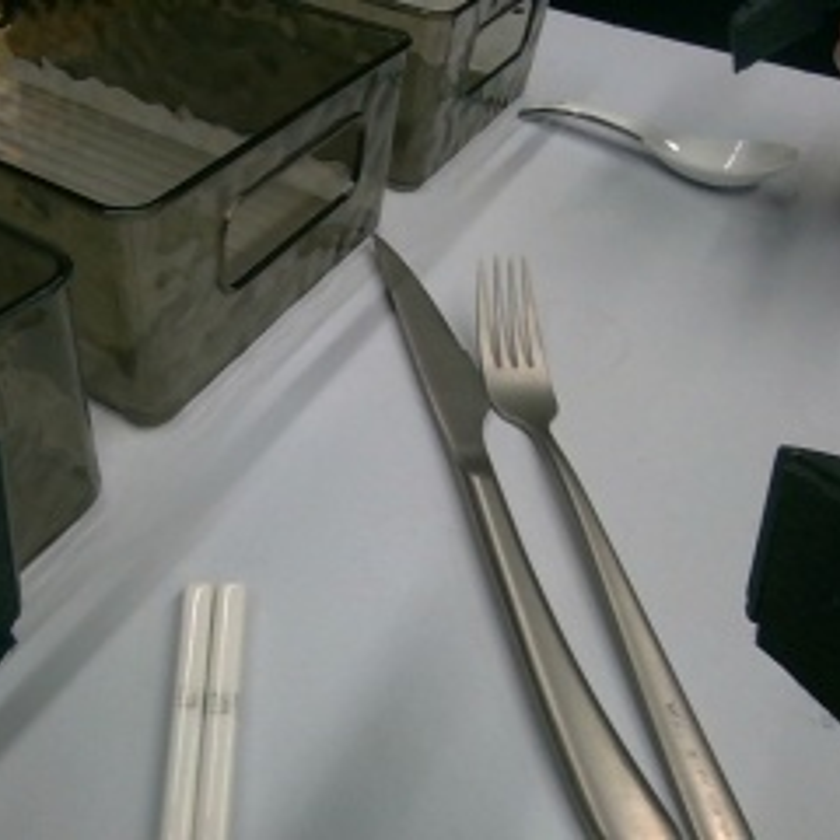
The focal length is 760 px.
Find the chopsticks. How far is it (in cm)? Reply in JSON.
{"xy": [204, 698], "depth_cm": 18.0}
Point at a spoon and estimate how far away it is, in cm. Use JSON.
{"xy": [677, 152], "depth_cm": 37.3}
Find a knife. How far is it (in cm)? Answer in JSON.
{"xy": [470, 460], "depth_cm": 23.3}
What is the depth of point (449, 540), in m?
0.218
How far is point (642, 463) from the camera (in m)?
0.243
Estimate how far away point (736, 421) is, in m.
0.259
